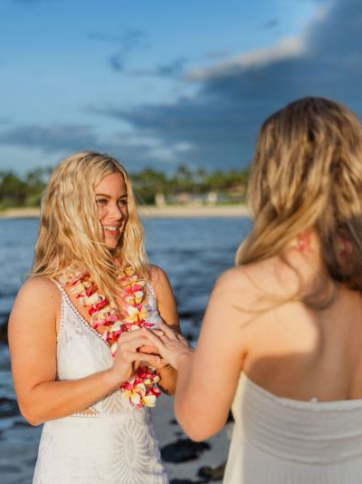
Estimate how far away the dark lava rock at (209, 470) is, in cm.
643.4
